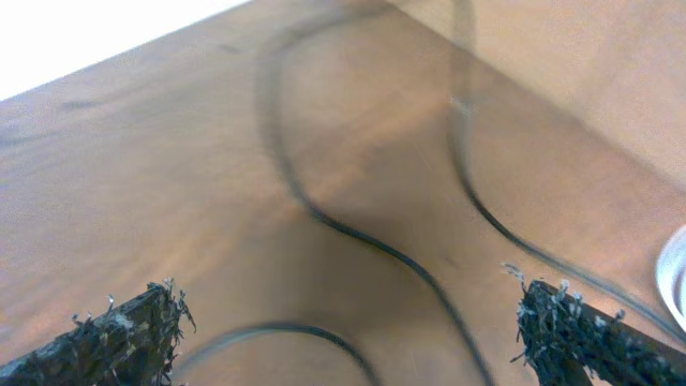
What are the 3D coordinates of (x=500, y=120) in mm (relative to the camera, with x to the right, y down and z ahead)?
(143, -63, 310)

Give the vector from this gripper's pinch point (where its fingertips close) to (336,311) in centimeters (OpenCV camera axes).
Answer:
(-0.2, 4.5, 13.7)

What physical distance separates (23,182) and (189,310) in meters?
0.236

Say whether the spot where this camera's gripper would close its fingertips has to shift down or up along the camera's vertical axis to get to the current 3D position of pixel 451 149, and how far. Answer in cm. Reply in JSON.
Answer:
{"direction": "up", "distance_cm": 7.0}

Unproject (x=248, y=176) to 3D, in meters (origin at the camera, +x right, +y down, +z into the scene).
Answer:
(-0.080, -0.013, 0.305)

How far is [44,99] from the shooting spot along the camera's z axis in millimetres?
403

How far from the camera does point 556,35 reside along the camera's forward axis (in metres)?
0.281

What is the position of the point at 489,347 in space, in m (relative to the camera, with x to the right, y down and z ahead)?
(0.091, 0.095, 0.210)

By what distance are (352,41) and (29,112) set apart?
1.239ft

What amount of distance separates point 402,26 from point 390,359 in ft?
1.183

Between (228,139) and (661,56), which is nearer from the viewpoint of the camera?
(661,56)

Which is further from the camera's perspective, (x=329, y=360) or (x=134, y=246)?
(x=134, y=246)

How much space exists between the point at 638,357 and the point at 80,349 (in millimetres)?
104

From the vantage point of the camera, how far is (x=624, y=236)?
0.239 m

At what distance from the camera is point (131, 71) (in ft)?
1.368

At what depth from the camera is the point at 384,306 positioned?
23.0 cm

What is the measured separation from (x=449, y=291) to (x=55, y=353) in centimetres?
21.2

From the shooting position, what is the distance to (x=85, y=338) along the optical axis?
0.071 meters

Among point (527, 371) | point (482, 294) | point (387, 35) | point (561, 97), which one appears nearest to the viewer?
point (527, 371)

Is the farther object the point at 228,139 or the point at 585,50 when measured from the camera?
the point at 228,139

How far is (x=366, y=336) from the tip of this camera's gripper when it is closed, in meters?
0.140

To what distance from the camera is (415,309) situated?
0.743 feet

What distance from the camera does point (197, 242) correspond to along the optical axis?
0.894 feet

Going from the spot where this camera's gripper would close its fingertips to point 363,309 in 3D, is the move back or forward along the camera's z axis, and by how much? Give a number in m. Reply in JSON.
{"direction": "forward", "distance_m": 0.135}

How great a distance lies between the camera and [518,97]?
0.324m

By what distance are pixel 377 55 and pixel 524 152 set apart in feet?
0.618

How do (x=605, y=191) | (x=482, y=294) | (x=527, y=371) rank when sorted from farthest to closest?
(x=605, y=191) → (x=482, y=294) → (x=527, y=371)
